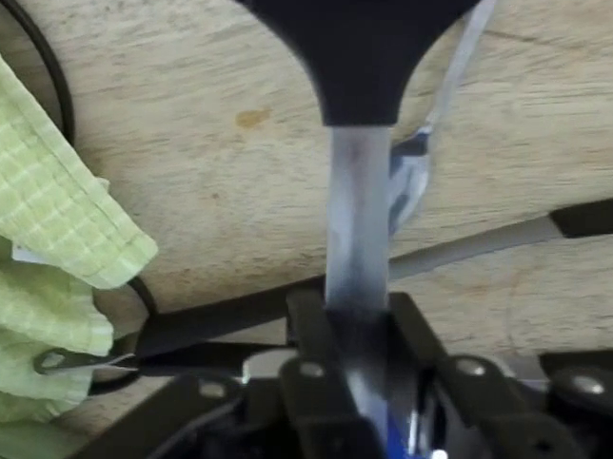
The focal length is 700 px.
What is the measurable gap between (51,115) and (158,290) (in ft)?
0.322

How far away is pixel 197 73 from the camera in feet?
0.944

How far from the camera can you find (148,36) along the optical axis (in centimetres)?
28.0

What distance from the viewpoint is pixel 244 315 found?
32.1cm

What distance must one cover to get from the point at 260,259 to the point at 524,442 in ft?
0.776

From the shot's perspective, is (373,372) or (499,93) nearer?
(373,372)

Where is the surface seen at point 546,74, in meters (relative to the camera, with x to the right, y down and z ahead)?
(0.095, -0.062, 0.296)

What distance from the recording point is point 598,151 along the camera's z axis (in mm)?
313

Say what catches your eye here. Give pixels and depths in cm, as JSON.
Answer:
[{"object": "black spatula", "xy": [362, 85], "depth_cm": 14.6}]

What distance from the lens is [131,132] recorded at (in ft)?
0.978

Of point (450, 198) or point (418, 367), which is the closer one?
point (418, 367)

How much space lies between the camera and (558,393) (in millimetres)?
123

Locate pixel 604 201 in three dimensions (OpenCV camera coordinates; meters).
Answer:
(0.127, -0.011, 0.319)

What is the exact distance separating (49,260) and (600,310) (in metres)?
0.258

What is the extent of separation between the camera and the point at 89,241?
28.1cm

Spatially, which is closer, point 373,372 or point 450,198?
point 373,372

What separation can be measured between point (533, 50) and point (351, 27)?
172mm

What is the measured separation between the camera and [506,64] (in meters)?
0.293
